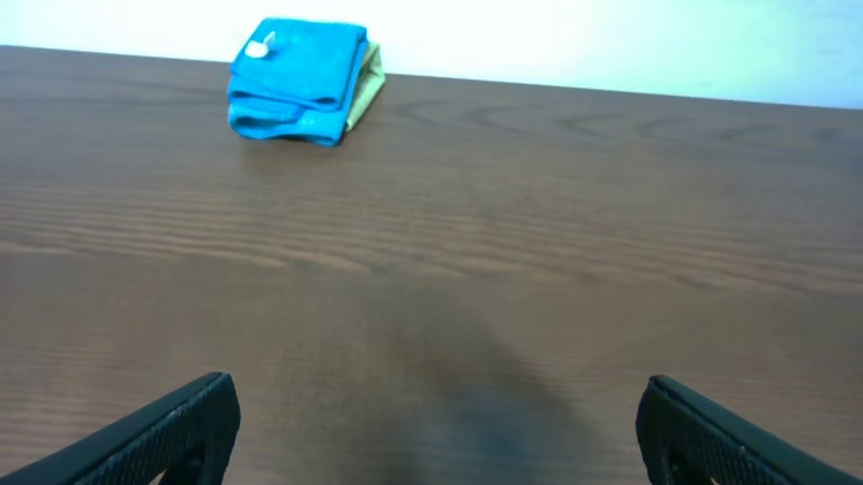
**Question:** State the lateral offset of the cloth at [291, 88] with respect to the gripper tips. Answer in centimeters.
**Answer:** 14.1 centimeters left

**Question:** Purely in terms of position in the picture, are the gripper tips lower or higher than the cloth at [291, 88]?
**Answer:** lower

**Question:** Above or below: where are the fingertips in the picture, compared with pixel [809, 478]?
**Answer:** above

